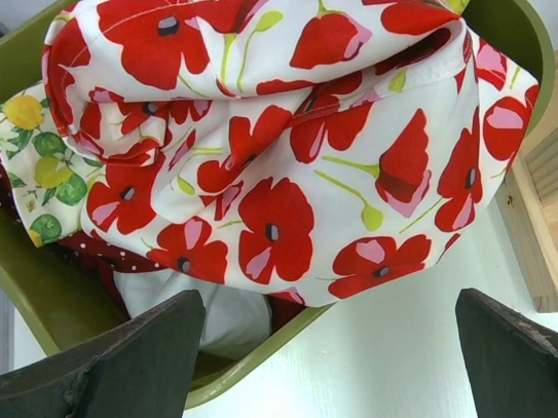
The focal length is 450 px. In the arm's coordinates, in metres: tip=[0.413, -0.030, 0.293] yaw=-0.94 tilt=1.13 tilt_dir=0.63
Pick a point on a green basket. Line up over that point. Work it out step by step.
Green basket: pixel (15, 271)
Where the gripper would land: (336, 333)
Offset right in the image: about -0.195 m
Offset up in the image: about 0.032 m
Image right, in the arm's axes = (cos(yaw), sin(yaw)) = (cos(-0.94), sin(-0.94)) = (0.590, -0.808)
Image up, in the arm's axes = (-sin(yaw), cos(yaw)) = (0.808, 0.590)
Move = offset right * image right + offset up * image up = -0.195 * (0.590, -0.808) + 0.032 * (0.808, 0.590) = (-0.089, 0.176) m
New position = tip + move = (0.413, -0.030) + (-0.089, 0.176) = (0.324, 0.146) m
Distance to move = sqrt((-0.089)^2 + 0.176^2) = 0.197 m
Lined up to begin with (within 0.02 m)? 0.197 >= 0.02, so no
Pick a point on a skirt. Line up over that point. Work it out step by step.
Skirt: pixel (303, 168)
Where the gripper would land: (336, 333)
Offset right in the image: about -0.013 m
Offset up in the image: about 0.069 m
Image right, in the arm's axes = (cos(yaw), sin(yaw)) = (cos(-0.94), sin(-0.94)) = (0.590, -0.808)
Image up, in the arm's axes = (-sin(yaw), cos(yaw)) = (0.808, 0.590)
Move = offset right * image right + offset up * image up = -0.013 * (0.590, -0.808) + 0.069 * (0.808, 0.590) = (0.048, 0.051) m
New position = tip + move = (0.413, -0.030) + (0.048, 0.051) = (0.461, 0.021) m
Distance to move = sqrt(0.048^2 + 0.051^2) = 0.070 m
Lined up to begin with (within 0.02 m)? 0.070 >= 0.02, so no
